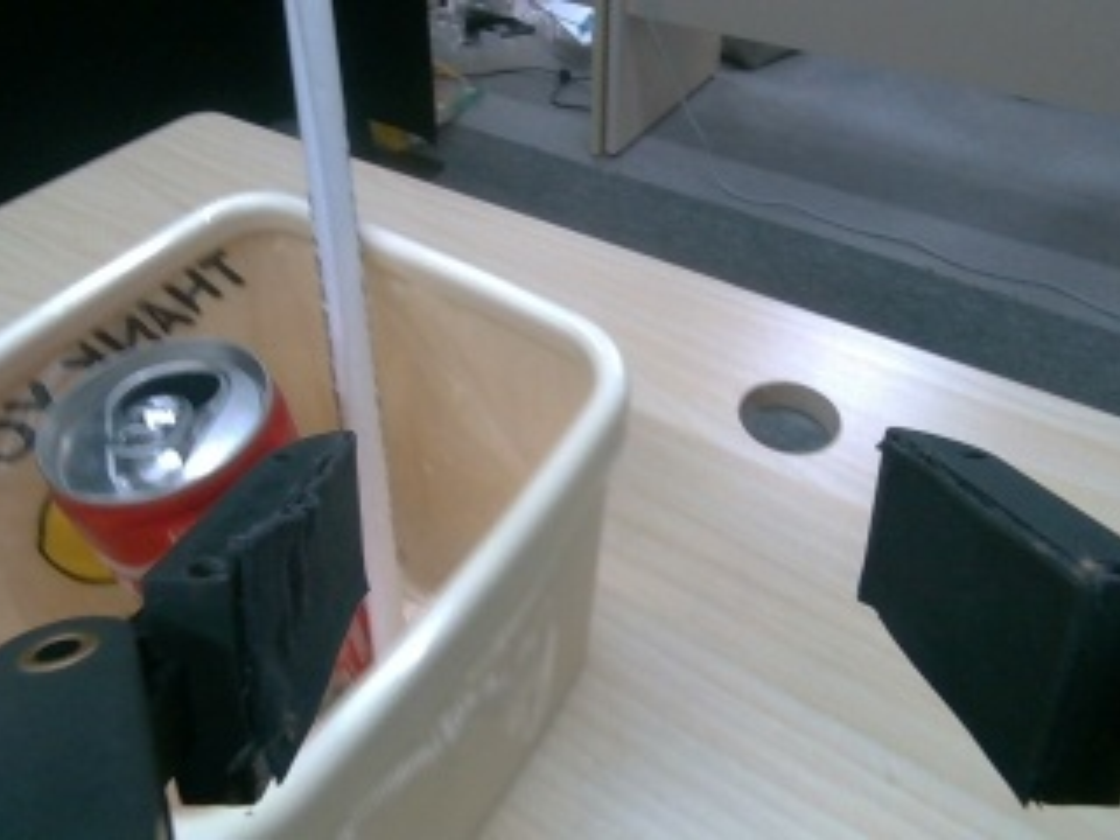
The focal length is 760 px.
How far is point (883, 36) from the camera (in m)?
1.394
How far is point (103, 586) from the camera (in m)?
0.253
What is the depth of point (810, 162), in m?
1.842
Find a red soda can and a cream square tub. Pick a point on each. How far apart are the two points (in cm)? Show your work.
Red soda can: at (162, 435), depth ~ 18.0 cm
Cream square tub: at (505, 579), depth ~ 16.2 cm
Difference across the image ~ 8.8 cm
Depth difference = 18.0 - 16.2 = 1.8 cm
Straight-line distance = sqrt(difference across the image**2 + depth difference**2) = sqrt(8.8**2 + 1.8**2) = 9.0 cm
